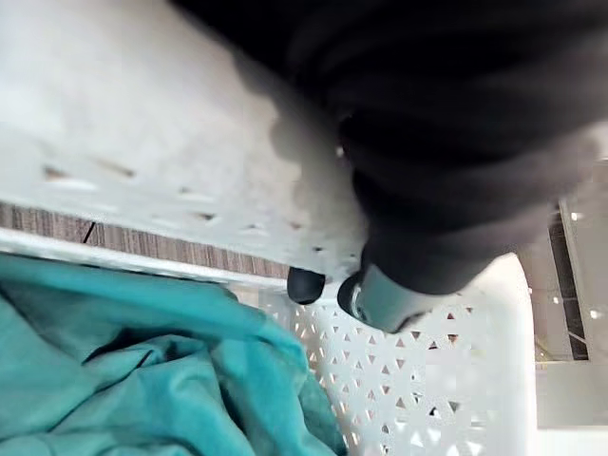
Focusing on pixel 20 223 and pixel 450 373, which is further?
pixel 450 373

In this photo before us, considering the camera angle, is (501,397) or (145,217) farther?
(501,397)

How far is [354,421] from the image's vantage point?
0.167 m

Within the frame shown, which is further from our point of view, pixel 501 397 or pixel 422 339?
pixel 422 339

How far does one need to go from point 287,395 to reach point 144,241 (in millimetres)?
98

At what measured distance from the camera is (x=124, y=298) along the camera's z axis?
0.127m

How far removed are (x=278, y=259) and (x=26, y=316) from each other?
4.11 inches

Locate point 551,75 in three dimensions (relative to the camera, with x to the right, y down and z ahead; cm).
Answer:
(3.0, -2.0, 3.5)

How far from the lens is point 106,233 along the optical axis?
0.124 meters

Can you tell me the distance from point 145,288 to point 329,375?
11.8cm

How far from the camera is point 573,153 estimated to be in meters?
0.041

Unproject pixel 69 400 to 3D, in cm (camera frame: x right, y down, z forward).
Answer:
(-9.2, 6.2, 10.7)

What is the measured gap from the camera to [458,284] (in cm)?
6.0

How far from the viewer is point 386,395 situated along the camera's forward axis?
0.162 metres

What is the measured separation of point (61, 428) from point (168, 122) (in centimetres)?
12.7

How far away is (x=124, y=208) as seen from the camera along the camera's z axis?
61mm

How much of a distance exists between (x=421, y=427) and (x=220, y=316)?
11.9 centimetres

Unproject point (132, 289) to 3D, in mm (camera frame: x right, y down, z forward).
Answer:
(-80, 23, 128)

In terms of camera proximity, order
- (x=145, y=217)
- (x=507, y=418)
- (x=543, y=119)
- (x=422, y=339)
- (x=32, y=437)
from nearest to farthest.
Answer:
(x=543, y=119) → (x=145, y=217) → (x=32, y=437) → (x=507, y=418) → (x=422, y=339)

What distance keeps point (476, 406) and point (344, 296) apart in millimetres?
93

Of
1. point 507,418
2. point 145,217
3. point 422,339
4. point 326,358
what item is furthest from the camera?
point 326,358

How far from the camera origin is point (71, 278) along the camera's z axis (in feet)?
0.386

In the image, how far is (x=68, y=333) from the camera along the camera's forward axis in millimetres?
117
